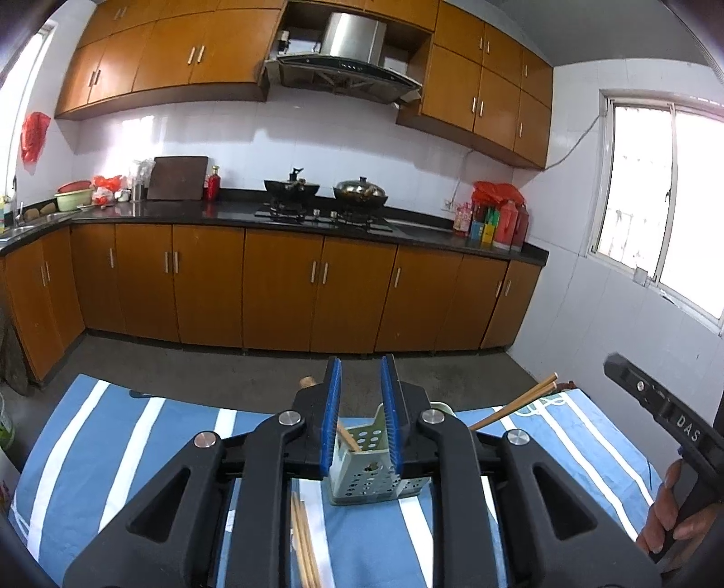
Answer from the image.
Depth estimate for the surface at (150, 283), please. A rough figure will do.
About 115 cm from the camera.
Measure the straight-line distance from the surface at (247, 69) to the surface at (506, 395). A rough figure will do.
It comes to 242 cm.
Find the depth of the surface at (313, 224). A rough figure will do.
It's roughly 130 cm from the lens.
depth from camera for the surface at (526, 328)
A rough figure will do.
185 cm or so.
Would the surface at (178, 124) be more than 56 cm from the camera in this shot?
yep
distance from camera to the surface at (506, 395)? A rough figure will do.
About 153 cm from the camera.
